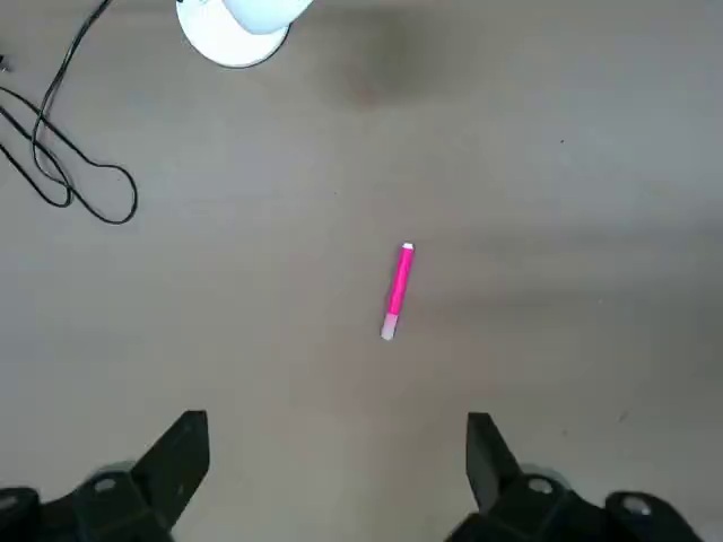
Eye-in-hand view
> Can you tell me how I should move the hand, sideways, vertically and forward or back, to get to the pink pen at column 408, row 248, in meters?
About 0.059 m to the right, 0.034 m up and 0.425 m forward.
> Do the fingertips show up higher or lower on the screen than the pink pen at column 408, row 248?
The fingertips are lower in the image.
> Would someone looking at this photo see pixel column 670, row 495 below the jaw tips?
Yes.
